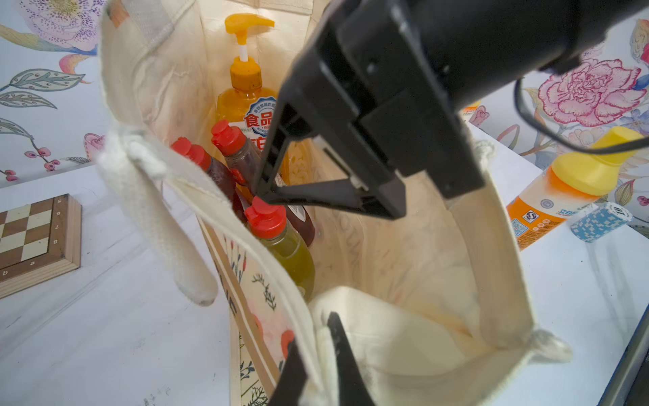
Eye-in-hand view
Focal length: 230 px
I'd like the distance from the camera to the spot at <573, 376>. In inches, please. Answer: 11.7
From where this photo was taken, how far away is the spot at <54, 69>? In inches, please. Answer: 14.5
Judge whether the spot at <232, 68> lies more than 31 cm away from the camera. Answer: No.
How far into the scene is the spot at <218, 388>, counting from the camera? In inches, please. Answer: 10.3
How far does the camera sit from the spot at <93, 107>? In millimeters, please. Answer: 423
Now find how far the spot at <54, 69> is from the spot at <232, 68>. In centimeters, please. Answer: 36.5
